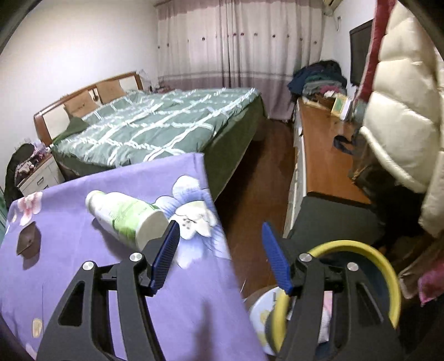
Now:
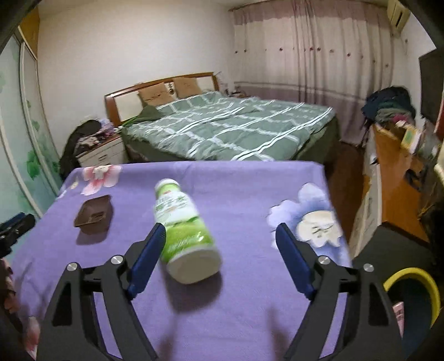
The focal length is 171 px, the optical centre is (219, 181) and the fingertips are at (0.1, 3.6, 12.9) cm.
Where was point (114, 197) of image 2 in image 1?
[38, 221]
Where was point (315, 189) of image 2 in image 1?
[189, 181]
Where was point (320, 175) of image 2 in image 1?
[196, 165]
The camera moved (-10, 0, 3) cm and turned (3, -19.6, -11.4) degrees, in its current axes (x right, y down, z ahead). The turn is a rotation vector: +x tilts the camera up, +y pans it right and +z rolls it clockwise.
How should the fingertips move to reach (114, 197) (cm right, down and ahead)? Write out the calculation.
Same point in image 1: (38, 221)
Lens distortion: too large to triangulate
Depth ≈ 28.8 cm
Right of the camera ≈ -20.7 cm
Down from the camera ≈ 3.0 cm
Offset = (right, down, depth) − fingertips = (-20.7, 3.0, 28.8) − (0.1, 3.6, 12.9) = (-20.8, -0.6, 15.9) cm
Would the fingertips close on that exact spot? no
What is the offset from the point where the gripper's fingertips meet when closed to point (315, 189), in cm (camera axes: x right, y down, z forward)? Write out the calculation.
Same point in image 1: (189, 181)
Lens distortion: too large to triangulate
Depth ≈ 23.0 cm
Right of the camera ≈ 14.4 cm
Down from the camera ≈ 1.3 cm
Offset = (right, down, depth) − fingertips = (14.4, 1.3, 23.0) − (0.1, 3.6, 12.9) = (14.3, -2.3, 10.1) cm
Would the fingertips close on that exact spot? no
